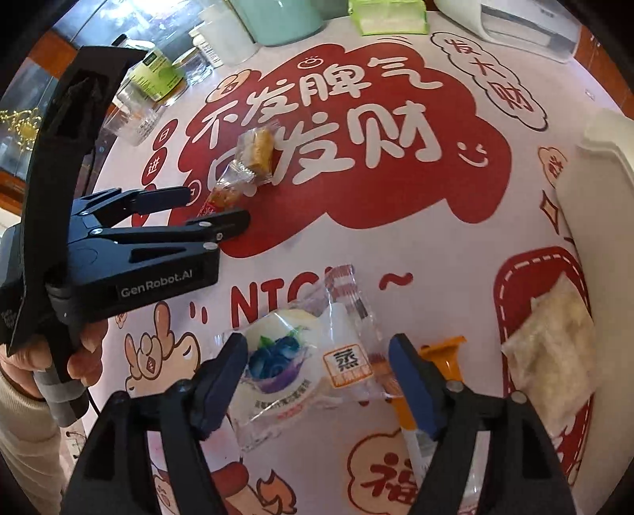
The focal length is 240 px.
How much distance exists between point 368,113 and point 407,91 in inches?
2.03

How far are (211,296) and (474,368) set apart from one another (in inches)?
7.46

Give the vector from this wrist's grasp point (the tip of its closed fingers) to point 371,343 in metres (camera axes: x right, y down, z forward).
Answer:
(0.030, 0.005, 0.005)

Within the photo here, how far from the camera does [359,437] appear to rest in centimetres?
12.4

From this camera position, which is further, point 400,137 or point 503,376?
point 400,137

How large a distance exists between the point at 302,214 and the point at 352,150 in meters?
0.065

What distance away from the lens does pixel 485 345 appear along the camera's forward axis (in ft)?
0.376

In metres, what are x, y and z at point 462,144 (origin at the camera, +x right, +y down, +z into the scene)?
(0.112, -0.099, 0.143)

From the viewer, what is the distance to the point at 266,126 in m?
0.203

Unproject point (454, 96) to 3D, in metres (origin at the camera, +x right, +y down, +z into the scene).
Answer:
(0.127, -0.164, 0.153)

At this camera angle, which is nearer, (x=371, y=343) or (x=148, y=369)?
(x=371, y=343)

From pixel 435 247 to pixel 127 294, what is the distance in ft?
0.532

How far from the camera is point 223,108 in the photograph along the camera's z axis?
238 millimetres

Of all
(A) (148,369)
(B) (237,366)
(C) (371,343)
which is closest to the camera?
(B) (237,366)

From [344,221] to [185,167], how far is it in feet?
0.660

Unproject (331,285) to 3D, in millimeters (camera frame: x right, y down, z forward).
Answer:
(8, 8, 150)

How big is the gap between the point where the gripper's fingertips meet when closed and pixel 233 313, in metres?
0.073

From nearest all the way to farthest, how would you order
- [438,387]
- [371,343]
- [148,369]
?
[438,387] → [371,343] → [148,369]

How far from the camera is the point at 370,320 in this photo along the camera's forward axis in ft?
0.456

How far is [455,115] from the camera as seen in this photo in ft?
0.492

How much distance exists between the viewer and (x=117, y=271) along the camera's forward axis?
0.068 metres

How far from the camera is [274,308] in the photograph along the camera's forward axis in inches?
6.22

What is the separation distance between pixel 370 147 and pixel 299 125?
0.072 metres

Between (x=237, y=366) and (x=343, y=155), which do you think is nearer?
(x=237, y=366)

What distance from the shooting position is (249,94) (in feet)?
0.754

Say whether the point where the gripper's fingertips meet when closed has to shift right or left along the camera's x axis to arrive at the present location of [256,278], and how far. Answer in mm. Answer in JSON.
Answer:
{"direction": "left", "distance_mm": 45}

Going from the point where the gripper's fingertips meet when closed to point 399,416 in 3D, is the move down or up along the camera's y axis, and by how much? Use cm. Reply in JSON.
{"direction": "down", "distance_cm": 4.3}
